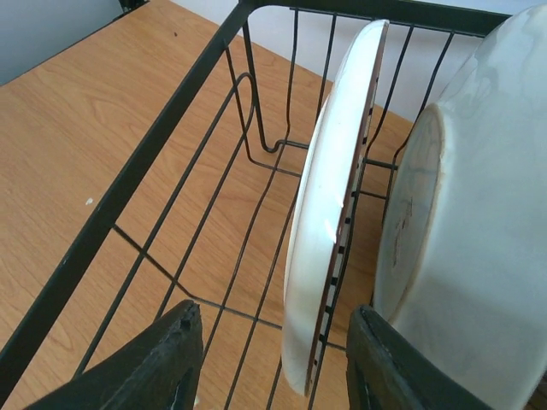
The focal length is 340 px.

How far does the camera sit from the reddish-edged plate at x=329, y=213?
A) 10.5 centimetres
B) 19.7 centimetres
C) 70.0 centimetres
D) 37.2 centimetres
A
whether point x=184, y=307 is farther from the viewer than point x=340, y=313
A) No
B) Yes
A
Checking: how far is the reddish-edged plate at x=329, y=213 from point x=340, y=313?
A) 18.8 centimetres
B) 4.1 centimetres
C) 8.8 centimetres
A
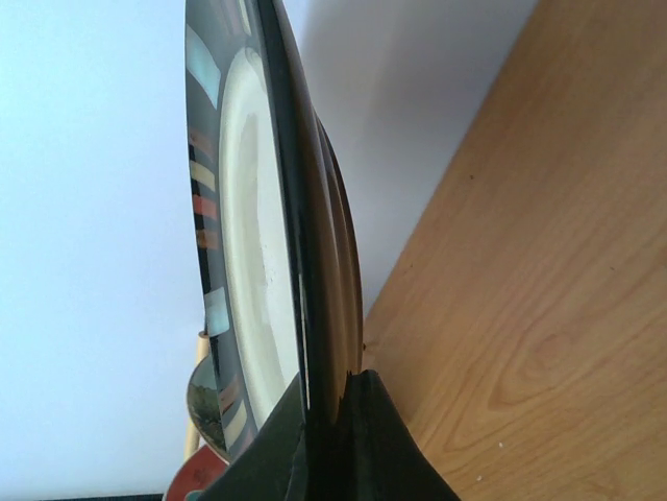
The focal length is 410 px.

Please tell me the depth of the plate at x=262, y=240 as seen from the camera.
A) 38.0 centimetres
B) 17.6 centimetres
B
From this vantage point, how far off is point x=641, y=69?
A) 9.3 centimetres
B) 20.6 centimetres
B
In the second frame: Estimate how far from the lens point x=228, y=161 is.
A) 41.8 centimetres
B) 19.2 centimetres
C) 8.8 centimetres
B
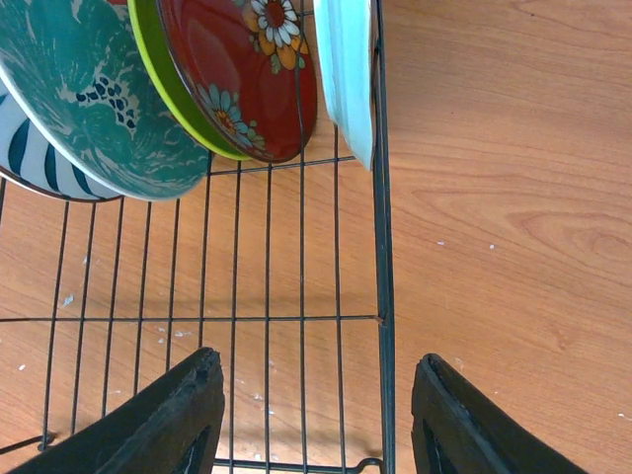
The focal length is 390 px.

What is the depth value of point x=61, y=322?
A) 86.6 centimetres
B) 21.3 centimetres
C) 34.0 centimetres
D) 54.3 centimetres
C
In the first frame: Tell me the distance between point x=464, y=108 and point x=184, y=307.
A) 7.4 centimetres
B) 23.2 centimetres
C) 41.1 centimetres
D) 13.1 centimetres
D
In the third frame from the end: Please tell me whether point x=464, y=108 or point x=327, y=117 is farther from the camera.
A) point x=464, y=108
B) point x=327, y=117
A
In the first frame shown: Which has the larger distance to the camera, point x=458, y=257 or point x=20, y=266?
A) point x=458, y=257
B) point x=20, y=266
B
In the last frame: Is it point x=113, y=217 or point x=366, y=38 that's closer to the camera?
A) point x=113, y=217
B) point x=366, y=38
B
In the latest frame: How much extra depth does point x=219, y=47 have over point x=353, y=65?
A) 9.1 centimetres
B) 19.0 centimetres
A
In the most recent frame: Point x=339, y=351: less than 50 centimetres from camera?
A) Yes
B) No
A
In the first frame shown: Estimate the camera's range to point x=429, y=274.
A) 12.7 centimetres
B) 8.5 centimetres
A
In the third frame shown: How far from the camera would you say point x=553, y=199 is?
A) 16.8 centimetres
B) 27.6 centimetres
B
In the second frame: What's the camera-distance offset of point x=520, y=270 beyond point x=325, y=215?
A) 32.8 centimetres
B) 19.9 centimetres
B
